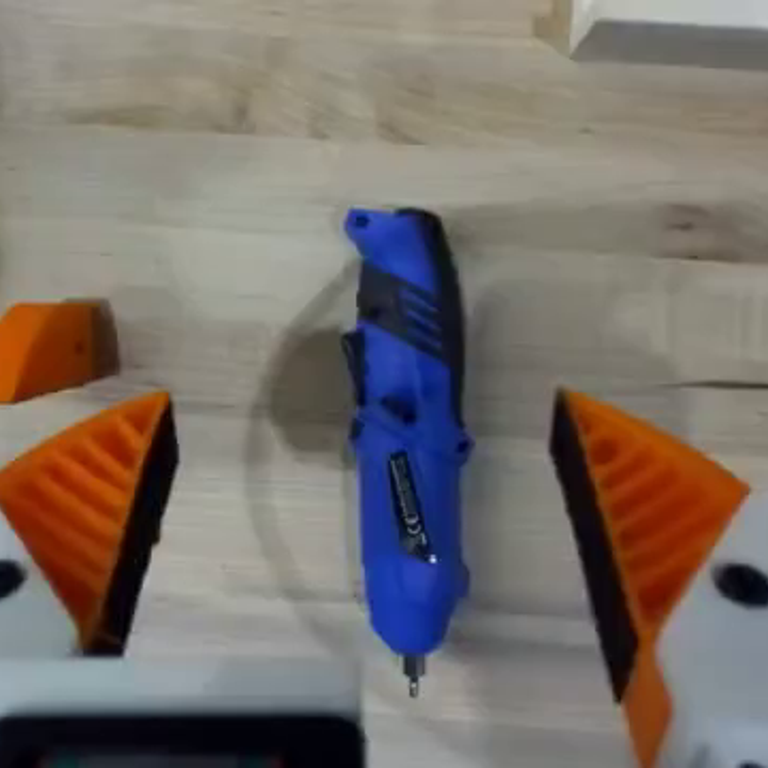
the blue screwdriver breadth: 5.1 centimeters
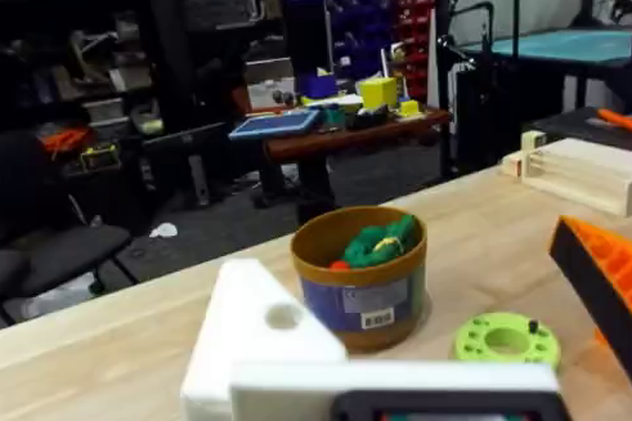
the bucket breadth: 12.1 centimeters
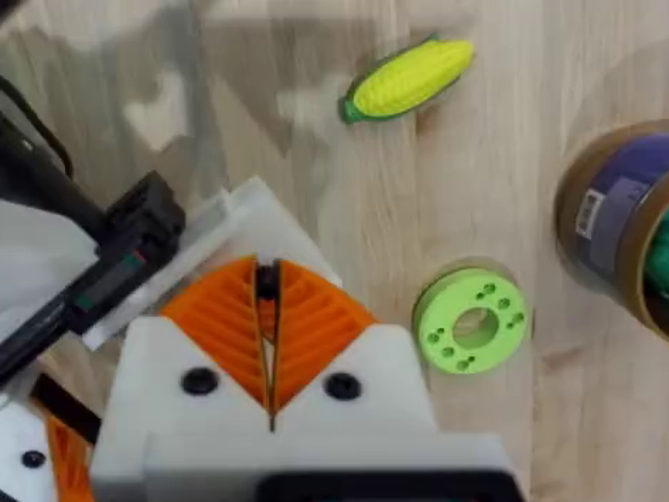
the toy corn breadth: 3.7 centimeters
